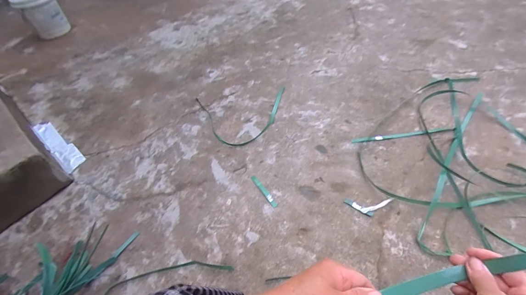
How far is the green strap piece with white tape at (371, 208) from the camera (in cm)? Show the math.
Edge pixels: (343, 200), (393, 199)
Actual size ≈ 16.2 cm
Size in pixels = √((393 − 343)² + (200 − 199)²) = 50 px
Focal length ≈ 280 px
Depth = focal length × actual size ÷ size in pixels = 280 × 16.2 ÷ 50 = 90.7 cm
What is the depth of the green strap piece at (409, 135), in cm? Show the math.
Edge pixels: (351, 141), (454, 129)
Actual size ≈ 41.0 cm
Size in pixels = √((454 − 351)² + (141 − 129)²) = 104 px
Depth = focal length × actual size ÷ size in pixels = 280 × 41.0 ÷ 104 = 110.4 cm
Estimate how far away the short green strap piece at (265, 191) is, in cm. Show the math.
Edge pixels: (252, 175), (276, 207)
Actual size ≈ 13.8 cm
Size in pixels = √((276 − 252)² + (207 − 175)²) = 40 px
Depth = focal length × actual size ÷ size in pixels = 280 × 13.8 ÷ 40 = 96.6 cm
